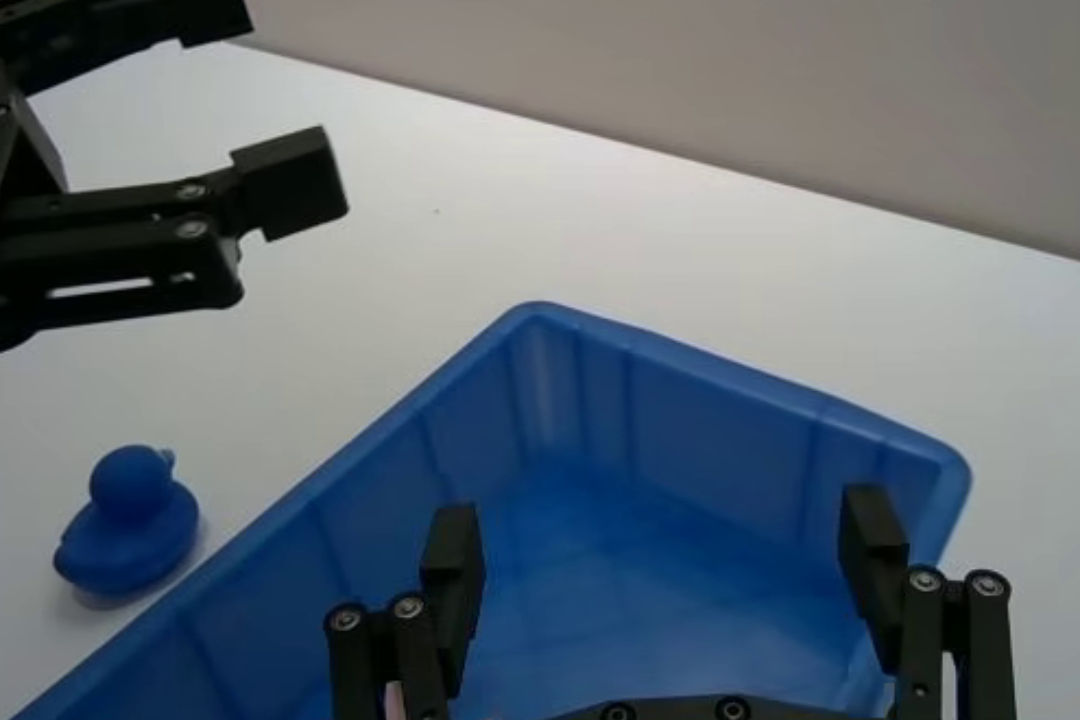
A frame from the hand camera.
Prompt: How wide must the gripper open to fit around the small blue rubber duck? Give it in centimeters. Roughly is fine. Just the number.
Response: 4

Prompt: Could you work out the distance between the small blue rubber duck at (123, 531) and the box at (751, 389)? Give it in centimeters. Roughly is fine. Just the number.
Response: 24

